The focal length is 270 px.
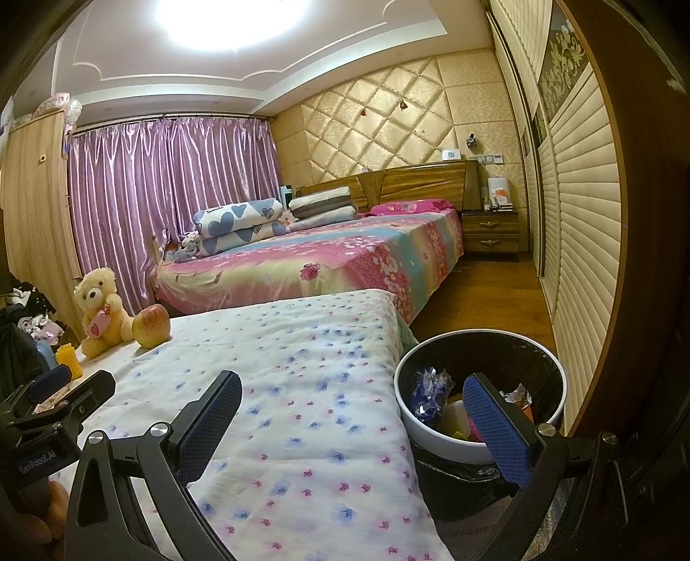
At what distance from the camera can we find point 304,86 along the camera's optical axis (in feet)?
7.26

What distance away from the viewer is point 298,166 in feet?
9.75

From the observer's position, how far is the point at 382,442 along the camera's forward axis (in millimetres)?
173

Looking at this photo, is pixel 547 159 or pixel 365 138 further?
pixel 365 138

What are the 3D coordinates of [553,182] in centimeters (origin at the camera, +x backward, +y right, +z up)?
(-84.8, 91.0, 51.1)

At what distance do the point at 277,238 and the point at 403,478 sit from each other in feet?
5.41

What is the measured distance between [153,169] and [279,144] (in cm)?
171.9

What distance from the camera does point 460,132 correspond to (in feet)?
6.38

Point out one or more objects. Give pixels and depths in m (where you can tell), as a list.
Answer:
- crumpled blue wrapper (427, 395): 0.245 m
- white-rimmed trash bin (556, 358)

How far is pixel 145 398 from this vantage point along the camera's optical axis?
24.7cm

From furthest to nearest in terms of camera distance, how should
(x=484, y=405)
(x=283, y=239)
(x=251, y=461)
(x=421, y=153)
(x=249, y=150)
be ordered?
1. (x=249, y=150)
2. (x=421, y=153)
3. (x=283, y=239)
4. (x=251, y=461)
5. (x=484, y=405)

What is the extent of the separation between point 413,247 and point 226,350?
0.93m

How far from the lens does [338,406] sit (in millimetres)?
216

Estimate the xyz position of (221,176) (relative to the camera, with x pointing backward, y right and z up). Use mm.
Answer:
(-2426, -1404, 1299)

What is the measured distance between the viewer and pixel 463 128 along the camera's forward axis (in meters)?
1.91

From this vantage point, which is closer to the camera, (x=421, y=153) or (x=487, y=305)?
(x=487, y=305)

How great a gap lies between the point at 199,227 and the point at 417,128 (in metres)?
2.10

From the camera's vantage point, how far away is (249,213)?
1.68 metres
